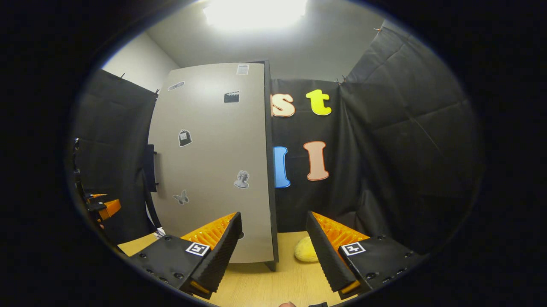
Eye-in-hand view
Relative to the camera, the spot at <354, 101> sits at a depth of 0.727 meters.
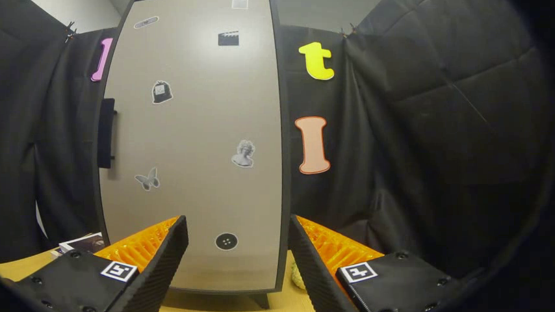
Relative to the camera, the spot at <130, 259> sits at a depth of 0.072 meters.
